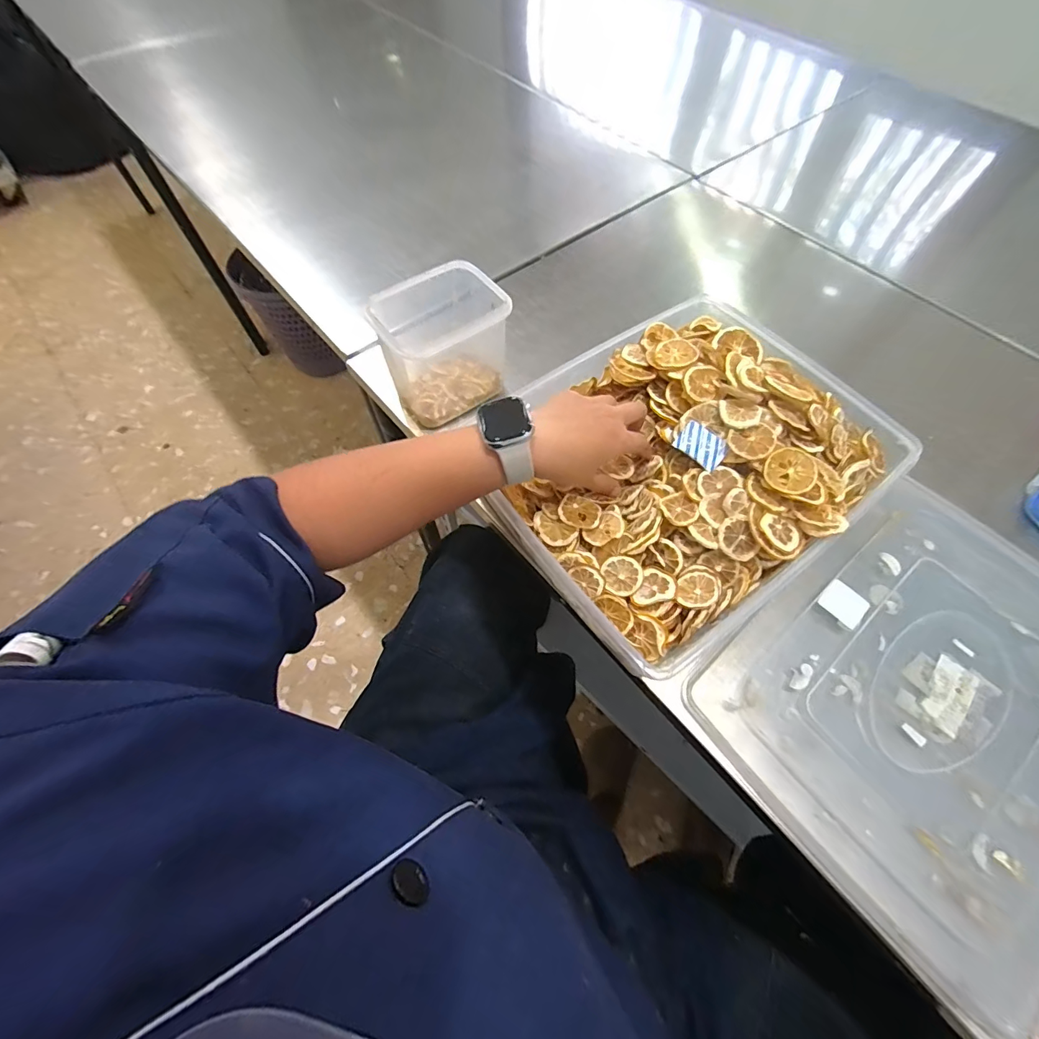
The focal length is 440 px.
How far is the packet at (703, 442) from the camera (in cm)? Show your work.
Endpoints: (679, 431), (722, 462)
True span ~ 5.0 cm
Apparent span = sqrt((722 - 679)**2 + (462 - 431)**2) = 53 px
Distance from the camera = focal length * true span / apparent span = 440 * 5.0 / 53 = 41.5 cm
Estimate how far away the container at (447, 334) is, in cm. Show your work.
Endpoints: (422, 272), (476, 408)
True span ~ 15.4 cm
Apparent span = sqrt((476 - 422)**2 + (408 - 272)**2) = 146 px
Distance from the camera = focal length * true span / apparent span = 440 * 15.4 / 146 = 46.4 cm
